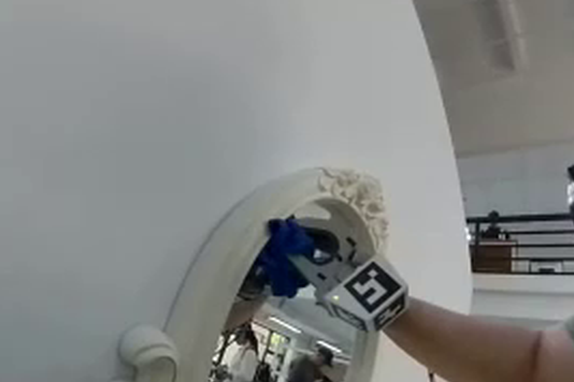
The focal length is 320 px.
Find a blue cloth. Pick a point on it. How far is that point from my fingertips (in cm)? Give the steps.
Where the fingertips would meet: pixel (277, 376), depth ≈ 11.0 cm
Blue cloth: pixel (289, 241), depth ≈ 44.6 cm
Forward = object depth − fingertip depth = 44.6 − 11.0 = 33.6 cm
Right of the fingertips ≈ 3.9 cm
Down from the fingertips ≈ -3.4 cm
Total distance = √(forward² + right² + down²) = √(33.6² + 3.9² + (-3.4)²) = 34.0 cm
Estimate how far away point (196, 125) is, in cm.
39.7
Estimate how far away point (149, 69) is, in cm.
35.3
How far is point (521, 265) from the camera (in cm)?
356.2
